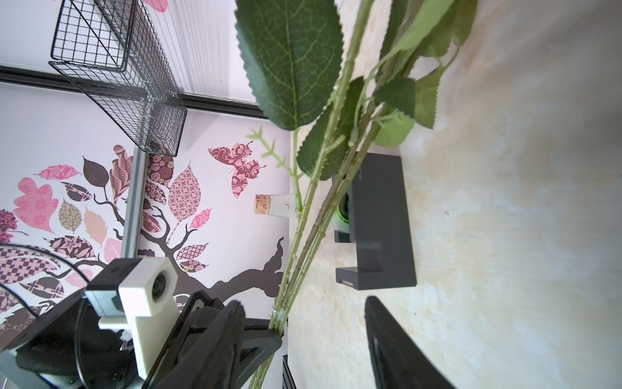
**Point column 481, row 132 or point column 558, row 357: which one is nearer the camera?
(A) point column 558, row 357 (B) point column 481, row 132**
(A) point column 558, row 357

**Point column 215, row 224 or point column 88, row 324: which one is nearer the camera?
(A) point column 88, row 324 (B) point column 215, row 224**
(A) point column 88, row 324

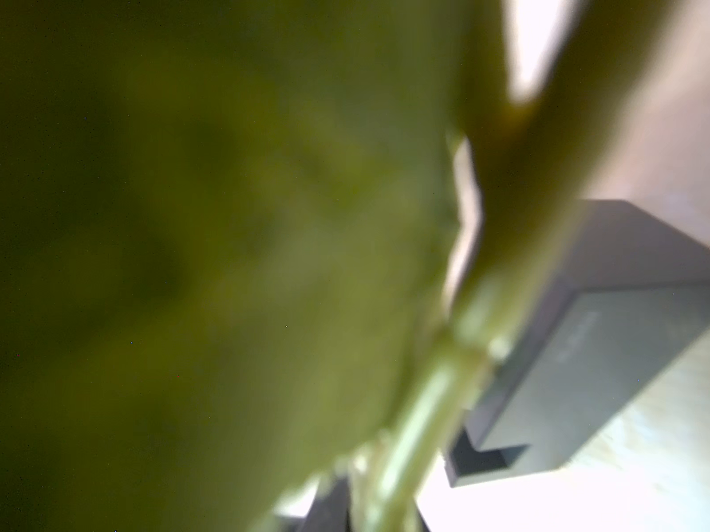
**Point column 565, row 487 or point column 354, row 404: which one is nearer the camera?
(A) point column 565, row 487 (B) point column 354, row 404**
(B) point column 354, row 404

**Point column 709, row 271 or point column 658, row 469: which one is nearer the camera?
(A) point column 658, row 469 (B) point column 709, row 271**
(B) point column 709, row 271

